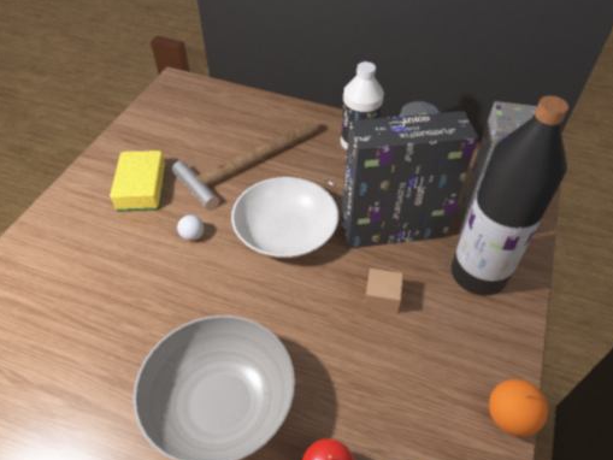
The bottle at column 361, row 99 is at a depth of eighty-nine centimetres.
The distance from the camera to the bowl at column 284, row 217 comes out to eighty-seven centimetres.
From the viewpoint of this photo, the spot at pixel column 388, row 428 is sixty-four centimetres away.
